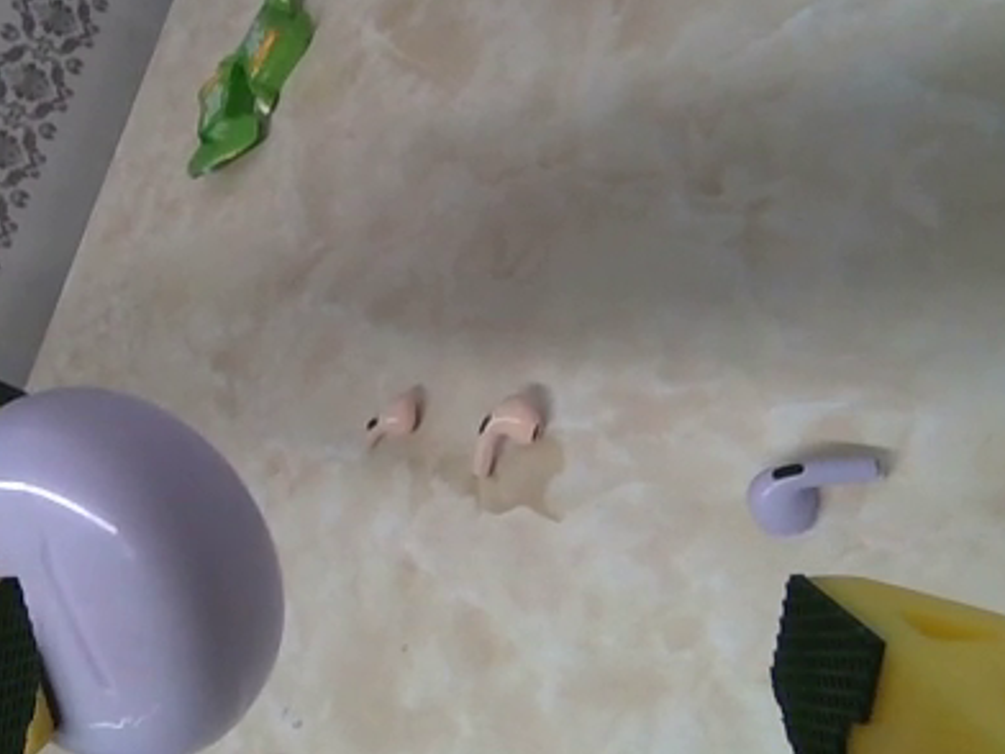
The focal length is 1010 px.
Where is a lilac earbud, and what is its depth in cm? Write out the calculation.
Location: (780, 493)
Endpoints: (753, 511), (882, 468)
Apparent size = sqrt((882 - 753)^2 + (511 - 468)^2) = 136 px
Actual size ≈ 3.1 cm
Distance = focal length * actual size / apparent size = 1010 * 3.1 / 136 = 23.0 cm
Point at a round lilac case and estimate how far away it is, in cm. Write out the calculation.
Location: (80, 493)
Endpoints: (0, 409), (233, 724)
Apparent size = sqrt((233 - 0)^2 + (724 - 409)^2) = 392 px
Actual size ≈ 4.7 cm
Distance = focal length * actual size / apparent size = 1010 * 4.7 / 392 = 12.1 cm
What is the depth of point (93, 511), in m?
0.113
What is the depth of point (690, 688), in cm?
25.2
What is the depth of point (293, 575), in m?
0.398
